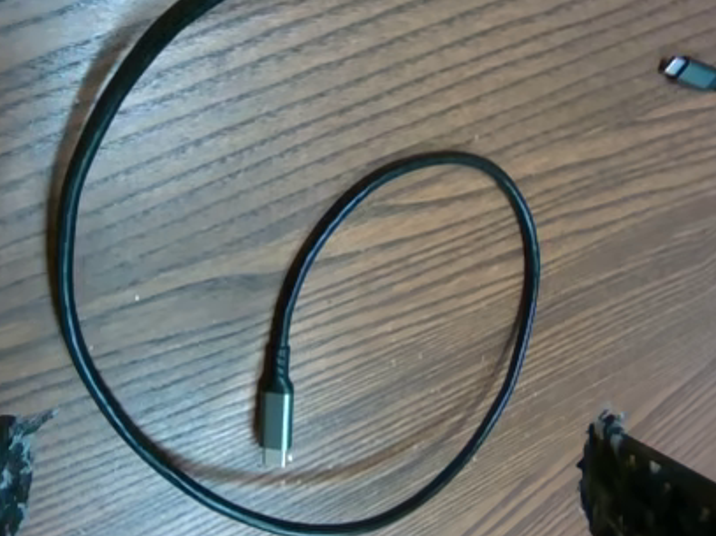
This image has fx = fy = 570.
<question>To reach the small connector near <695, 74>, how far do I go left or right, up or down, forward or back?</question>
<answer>Travel 0.18 m right, 0.03 m up and 0.20 m forward.</answer>
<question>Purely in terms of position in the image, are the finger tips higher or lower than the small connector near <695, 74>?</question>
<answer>The finger tips are lower in the image.</answer>
